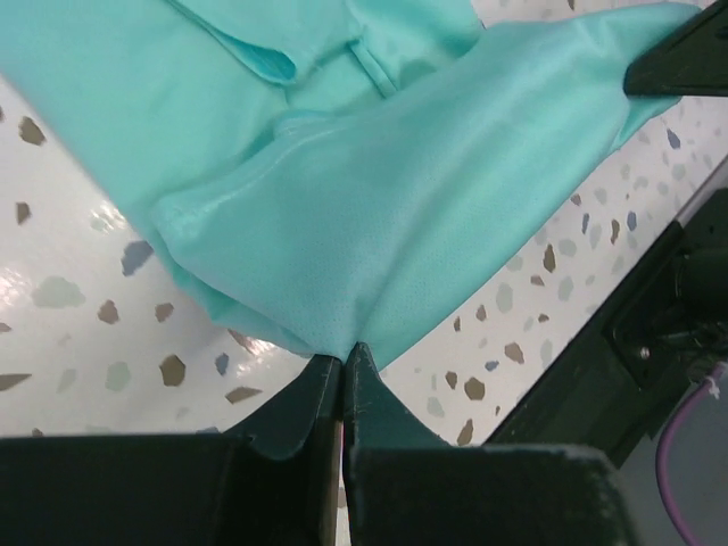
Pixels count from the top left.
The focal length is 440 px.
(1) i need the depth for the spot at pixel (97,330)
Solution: Close to 21.1 centimetres.
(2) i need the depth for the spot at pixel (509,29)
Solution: Close to 21.2 centimetres.
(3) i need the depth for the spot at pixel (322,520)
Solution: Close to 6.8 centimetres.
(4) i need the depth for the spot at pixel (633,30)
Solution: Close to 19.5 centimetres.
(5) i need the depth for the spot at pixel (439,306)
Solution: Close to 16.5 centimetres.
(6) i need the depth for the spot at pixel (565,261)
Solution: Close to 33.5 centimetres.
